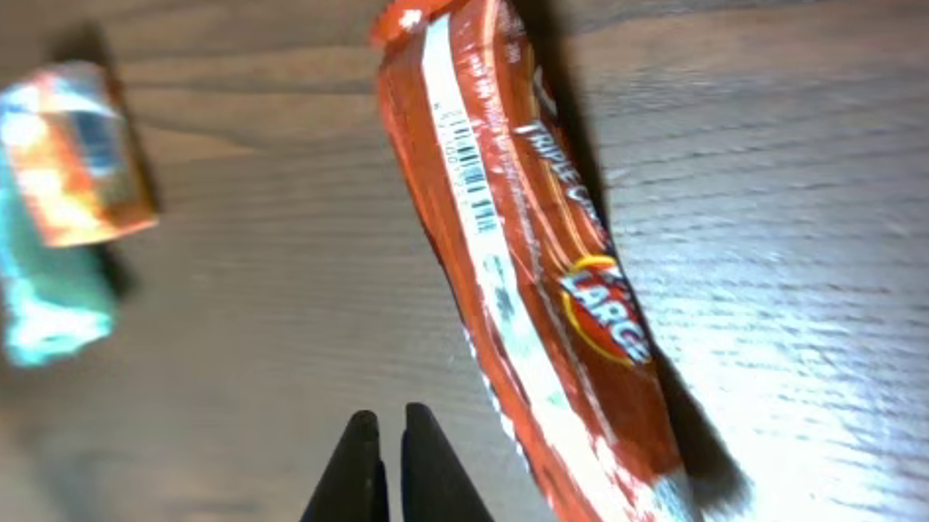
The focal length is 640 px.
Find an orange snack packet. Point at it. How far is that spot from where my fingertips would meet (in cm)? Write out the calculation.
Where the fingertips would meet: pixel (372, 461), depth: about 9.5 cm
Orange snack packet: pixel (521, 240), depth: about 15.4 cm
Forward = object depth - fingertip depth = 15.4 - 9.5 = 5.9 cm
Right of the fingertips: about 3.6 cm
Down from the fingertips: about -3.2 cm
Straight-line distance = sqrt(forward^2 + right^2 + down^2) = sqrt(5.9^2 + 3.6^2 + (-3.2)^2) = 7.6 cm
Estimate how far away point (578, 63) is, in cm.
15.6
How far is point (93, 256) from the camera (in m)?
0.332
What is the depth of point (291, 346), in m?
0.263
